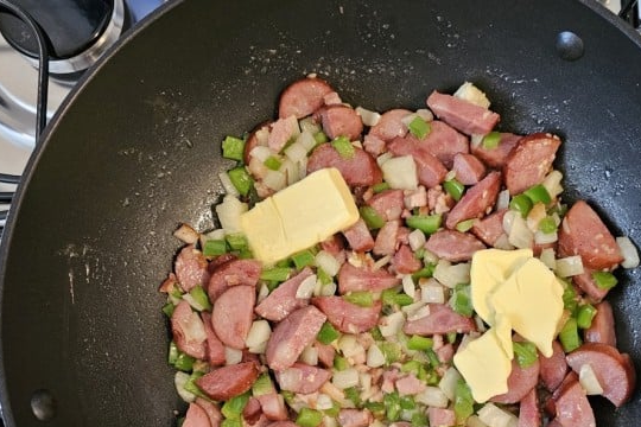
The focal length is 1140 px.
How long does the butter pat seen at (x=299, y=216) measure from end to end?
It's 5.5 cm long.
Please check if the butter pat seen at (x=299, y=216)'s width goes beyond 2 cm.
yes
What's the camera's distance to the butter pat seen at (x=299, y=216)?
Maybe 54.8 cm.
